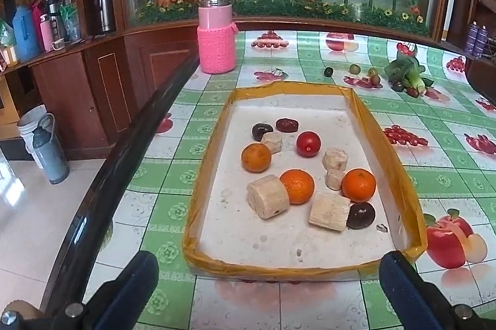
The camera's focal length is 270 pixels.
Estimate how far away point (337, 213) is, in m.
0.225
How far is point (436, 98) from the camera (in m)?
0.510
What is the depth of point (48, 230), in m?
1.055
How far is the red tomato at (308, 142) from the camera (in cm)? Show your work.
Actual size ≈ 3.2 cm
Endpoints: (307, 157), (310, 131)
Size in pixels = √((310 - 307)² + (157 - 131)²) = 26 px
Distance = focal length × actual size / size in pixels = 270 × 3.2 / 26 = 33.2 cm
